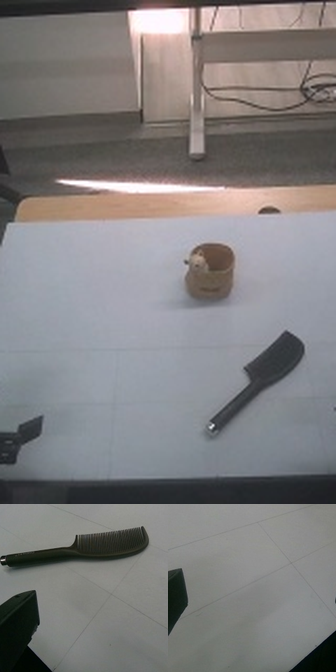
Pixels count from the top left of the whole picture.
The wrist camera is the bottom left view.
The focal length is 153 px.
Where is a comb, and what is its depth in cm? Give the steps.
Pixel: (90, 546)
Edge pixels: (0, 558), (148, 538)
Size in pixels = sqrt((148 - 0)**2 + (558 - 538)**2) = 149 px
Physical size ~ 21.8 cm
Depth = focal length * physical size / size in pixels = 153 * 21.8 / 149 = 22.4 cm
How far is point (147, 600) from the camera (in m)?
0.181
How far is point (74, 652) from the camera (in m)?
0.169
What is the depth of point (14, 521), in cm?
29.8
